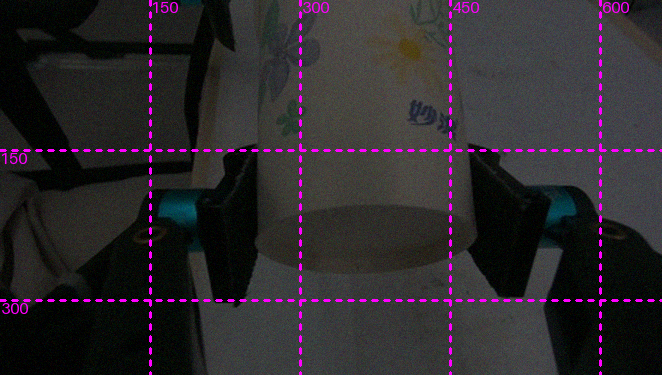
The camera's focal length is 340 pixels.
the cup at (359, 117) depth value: 7.6 cm
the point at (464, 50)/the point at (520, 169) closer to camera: the point at (520, 169)
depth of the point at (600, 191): 28.4 cm
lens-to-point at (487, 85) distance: 36.0 cm
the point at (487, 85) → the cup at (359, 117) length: 34.1 cm
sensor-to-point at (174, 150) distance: 113.2 cm
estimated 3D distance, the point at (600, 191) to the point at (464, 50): 21.0 cm
